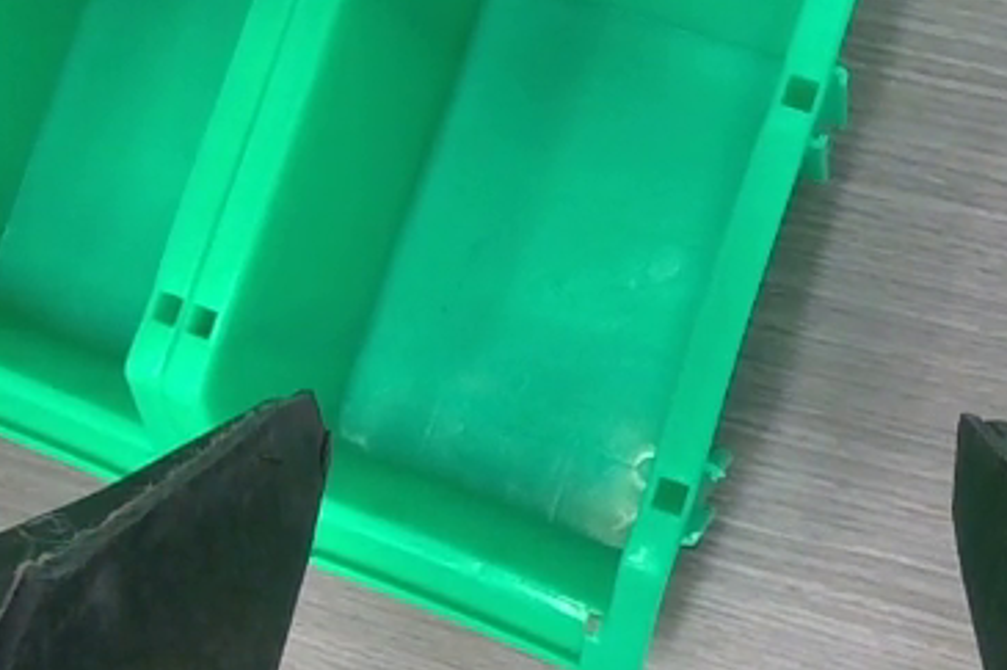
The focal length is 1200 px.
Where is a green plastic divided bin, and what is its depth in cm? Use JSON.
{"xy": [555, 106], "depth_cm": 34.3}
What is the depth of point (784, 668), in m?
0.321
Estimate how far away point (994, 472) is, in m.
0.132
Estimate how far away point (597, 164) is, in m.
0.340
